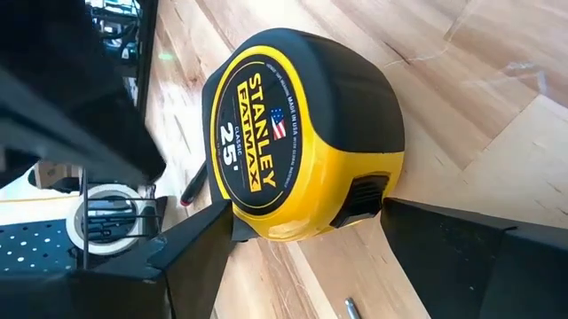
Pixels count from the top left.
Q1. which vertical way in the frame should the gripper move to stay clear of the yellow-black tape measure?
A1. down

Q2. Say right or left: where are the gripper jaws relative to the button in the photo?
A2. left

Q3. For moving the button to the yellow-black tape measure, state the direction in the image: up or down.
A3. up

